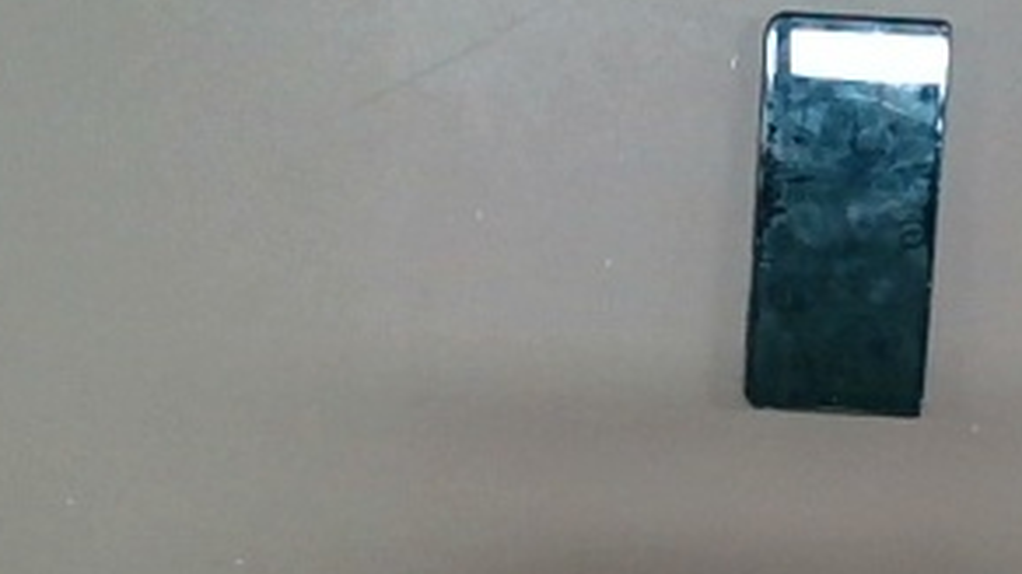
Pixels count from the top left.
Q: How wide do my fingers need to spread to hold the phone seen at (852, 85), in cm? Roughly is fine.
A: 7
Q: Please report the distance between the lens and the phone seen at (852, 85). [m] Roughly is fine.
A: 0.53
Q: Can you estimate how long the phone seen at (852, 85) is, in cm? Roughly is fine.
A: 16
